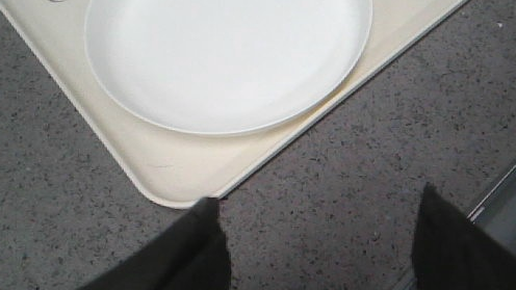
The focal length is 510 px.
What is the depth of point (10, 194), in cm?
29.6
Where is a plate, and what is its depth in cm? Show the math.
Location: (228, 21)
Endpoints: (85, 22), (370, 22)
Apparent span = 370 - 85 = 285 px
Real span ≈ 18.3 cm
Distance = focal length * real span / apparent span = 510 * 18.3 / 285 = 32.7 cm
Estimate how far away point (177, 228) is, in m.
0.098
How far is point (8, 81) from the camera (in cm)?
33.6
